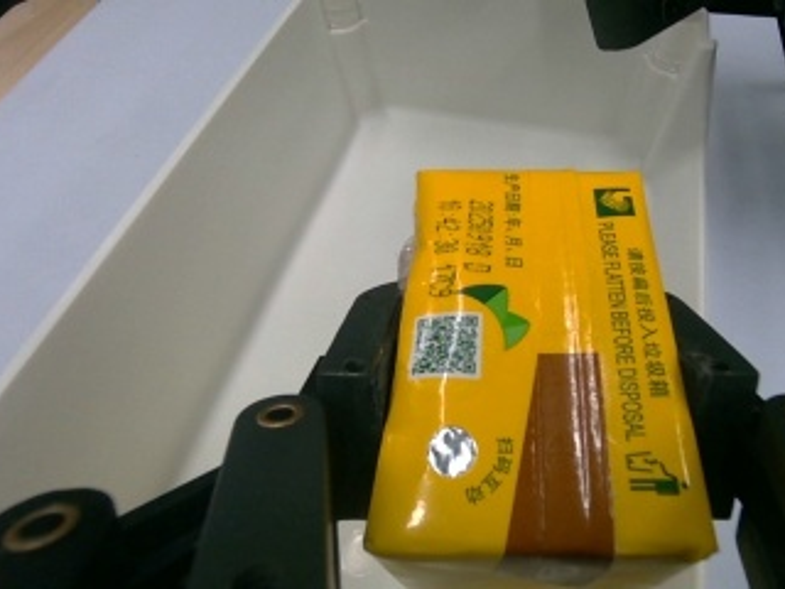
Question: The carton width, in inches? Reply in plain English.
Answer: The physical width of the carton comes out to 1.7 inches.

Question: How far away from the viewer does the carton sit, in inches? Reply in plain English.
Answer: The carton lies at roughly 3.1 inches from the camera.

